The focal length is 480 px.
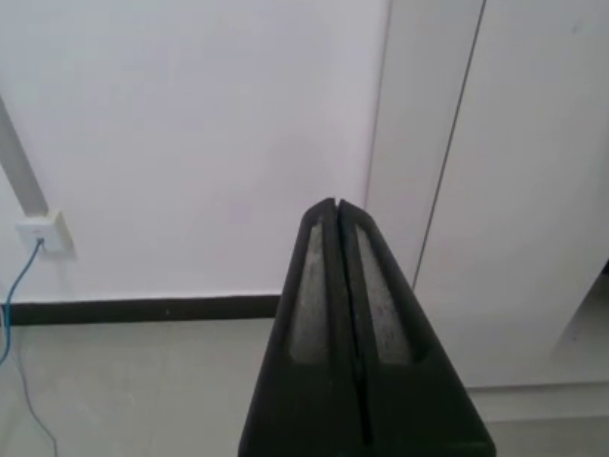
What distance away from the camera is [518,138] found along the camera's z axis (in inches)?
16.89

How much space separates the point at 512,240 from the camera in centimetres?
51.3

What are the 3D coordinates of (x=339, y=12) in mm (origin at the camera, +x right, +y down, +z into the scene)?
(40, -260, 587)

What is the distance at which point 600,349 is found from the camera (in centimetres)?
75.1

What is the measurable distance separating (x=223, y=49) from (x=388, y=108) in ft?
0.708

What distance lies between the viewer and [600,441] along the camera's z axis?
0.795m

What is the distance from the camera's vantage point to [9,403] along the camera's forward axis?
0.771m

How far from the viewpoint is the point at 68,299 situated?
838 millimetres

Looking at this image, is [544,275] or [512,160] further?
[544,275]

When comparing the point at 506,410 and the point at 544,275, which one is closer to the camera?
the point at 544,275

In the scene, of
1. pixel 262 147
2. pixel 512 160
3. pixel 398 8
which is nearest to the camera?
pixel 512 160

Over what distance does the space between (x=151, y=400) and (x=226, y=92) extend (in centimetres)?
51.0

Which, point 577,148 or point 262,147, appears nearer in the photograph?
point 577,148

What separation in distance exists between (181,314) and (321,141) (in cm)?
41.7

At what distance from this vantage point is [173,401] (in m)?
0.790

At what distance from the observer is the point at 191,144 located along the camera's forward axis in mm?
675

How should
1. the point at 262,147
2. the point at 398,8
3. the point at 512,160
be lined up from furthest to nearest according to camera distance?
the point at 262,147 → the point at 398,8 → the point at 512,160

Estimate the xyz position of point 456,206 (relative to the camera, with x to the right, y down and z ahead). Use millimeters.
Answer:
(145, -22, 471)

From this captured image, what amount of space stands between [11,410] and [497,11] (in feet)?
2.850

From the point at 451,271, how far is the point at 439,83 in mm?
210

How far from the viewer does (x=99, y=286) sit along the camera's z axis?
82.4 cm

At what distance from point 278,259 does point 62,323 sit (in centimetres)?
41.4

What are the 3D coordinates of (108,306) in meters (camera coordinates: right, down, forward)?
(-0.350, 0.139, 0.846)
